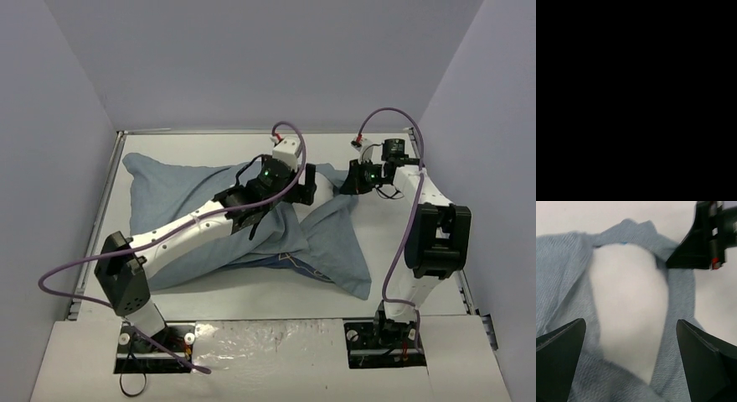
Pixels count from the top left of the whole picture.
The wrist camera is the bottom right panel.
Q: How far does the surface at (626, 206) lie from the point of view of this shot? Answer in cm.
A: 44.1 centimetres
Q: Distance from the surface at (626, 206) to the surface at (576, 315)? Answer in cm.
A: 36.1 centimetres
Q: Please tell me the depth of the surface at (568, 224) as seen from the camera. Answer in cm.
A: 38.2 centimetres
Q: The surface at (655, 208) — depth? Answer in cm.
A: 46.6 centimetres
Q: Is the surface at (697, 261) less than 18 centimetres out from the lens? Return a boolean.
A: false
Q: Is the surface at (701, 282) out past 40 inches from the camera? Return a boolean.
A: false
